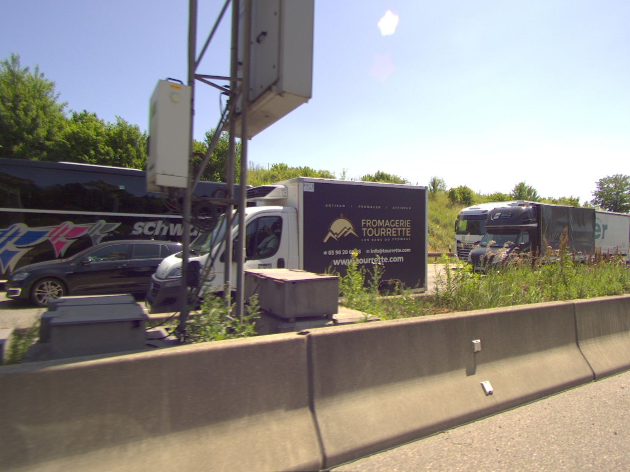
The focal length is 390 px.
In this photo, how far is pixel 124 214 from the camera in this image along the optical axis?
12396 millimetres

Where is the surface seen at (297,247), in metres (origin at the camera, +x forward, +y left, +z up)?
(6.74, 0.31, -0.19)

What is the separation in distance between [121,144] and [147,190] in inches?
997

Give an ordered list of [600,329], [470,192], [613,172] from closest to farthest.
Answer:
[600,329] → [470,192] → [613,172]

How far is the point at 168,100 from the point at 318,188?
4.20 m

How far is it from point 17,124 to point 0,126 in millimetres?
1542

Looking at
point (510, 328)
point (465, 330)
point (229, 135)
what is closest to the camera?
point (229, 135)

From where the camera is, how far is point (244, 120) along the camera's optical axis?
3618mm

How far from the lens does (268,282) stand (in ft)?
9.97

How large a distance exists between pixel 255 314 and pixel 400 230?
5291mm

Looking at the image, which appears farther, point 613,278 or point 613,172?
point 613,172

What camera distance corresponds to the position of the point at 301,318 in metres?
3.23

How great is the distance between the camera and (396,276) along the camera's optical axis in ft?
26.2

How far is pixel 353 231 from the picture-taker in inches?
290

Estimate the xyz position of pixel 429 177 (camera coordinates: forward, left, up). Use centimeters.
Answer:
(4745, -1402, 693)

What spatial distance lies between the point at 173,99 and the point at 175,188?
2.12 ft

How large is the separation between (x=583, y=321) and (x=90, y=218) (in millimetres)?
12497

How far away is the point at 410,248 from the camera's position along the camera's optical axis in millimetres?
8119

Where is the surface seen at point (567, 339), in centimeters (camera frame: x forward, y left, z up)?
(436, -285, -112)

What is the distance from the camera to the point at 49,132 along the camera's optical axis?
24.2 meters

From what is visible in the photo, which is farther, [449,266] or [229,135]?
[449,266]

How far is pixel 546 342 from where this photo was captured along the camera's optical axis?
415 cm

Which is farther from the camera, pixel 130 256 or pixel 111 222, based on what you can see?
pixel 111 222
